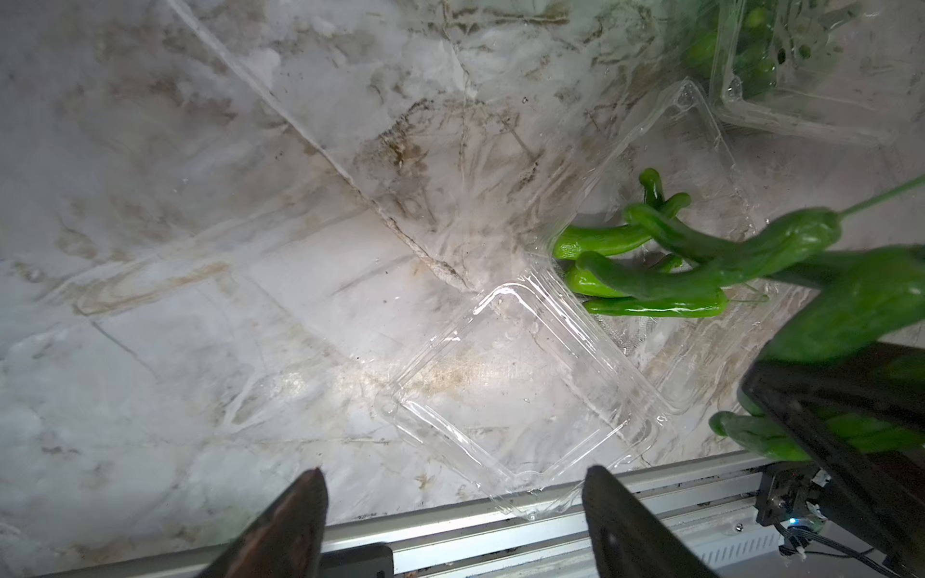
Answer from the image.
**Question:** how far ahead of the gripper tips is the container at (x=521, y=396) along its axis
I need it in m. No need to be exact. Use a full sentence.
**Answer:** The along-axis distance from the fingertips to the container at (x=521, y=396) works out to 0.14 m.

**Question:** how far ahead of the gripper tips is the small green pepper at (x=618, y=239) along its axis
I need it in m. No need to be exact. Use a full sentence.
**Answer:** The along-axis distance from the fingertips to the small green pepper at (x=618, y=239) works out to 0.16 m.

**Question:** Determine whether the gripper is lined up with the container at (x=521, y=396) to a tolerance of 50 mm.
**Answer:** no

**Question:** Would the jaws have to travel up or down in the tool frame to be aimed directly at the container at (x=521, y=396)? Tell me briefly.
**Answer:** Move the gripper down.

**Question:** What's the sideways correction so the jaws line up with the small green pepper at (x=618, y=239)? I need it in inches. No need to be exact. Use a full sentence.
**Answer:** To line the gripper up with the small green pepper at (x=618, y=239), it needs to move 4 in to the right.

